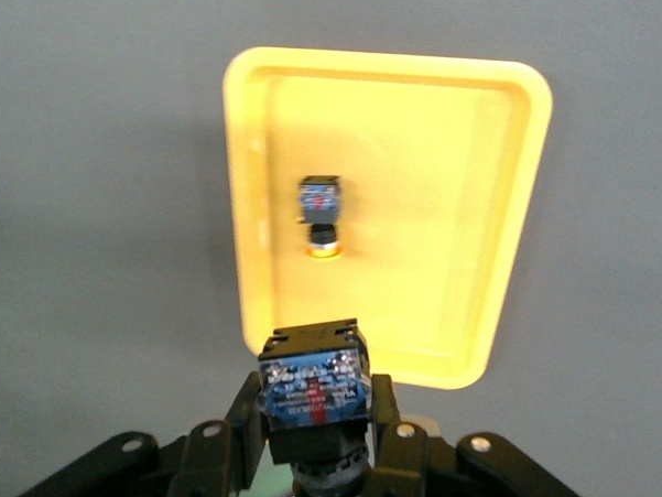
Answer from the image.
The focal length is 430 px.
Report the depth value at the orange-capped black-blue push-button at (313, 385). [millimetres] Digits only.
141
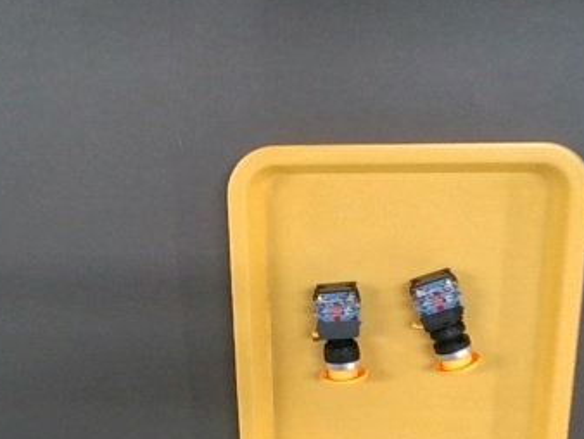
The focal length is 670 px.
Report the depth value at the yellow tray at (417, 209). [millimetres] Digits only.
532
